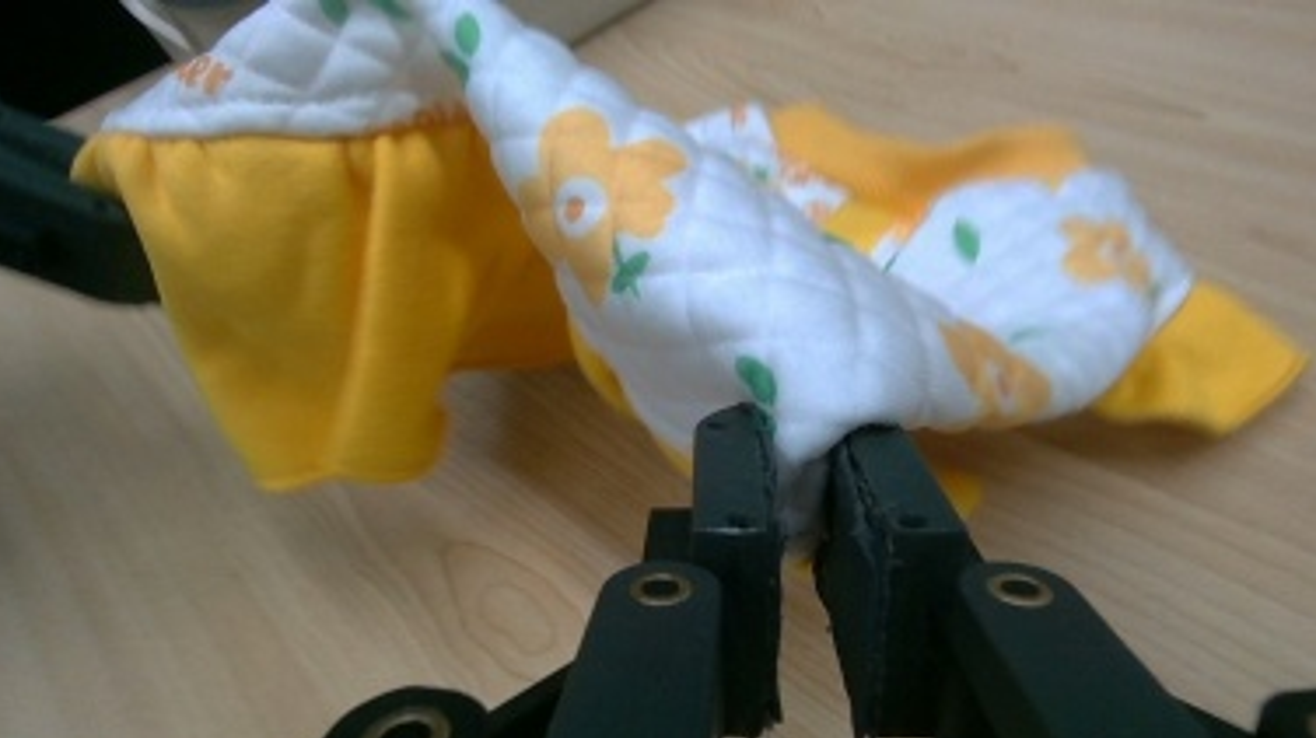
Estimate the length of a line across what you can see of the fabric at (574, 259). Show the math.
Real span: about 24.7 cm
Endpoints: (136, 222), (1263, 319)
Apparent span = sqrt((1263 - 136)^2 + (319 - 222)^2) = 1131 px
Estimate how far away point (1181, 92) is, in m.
0.278
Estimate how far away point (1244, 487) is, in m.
0.178
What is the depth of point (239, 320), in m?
0.149
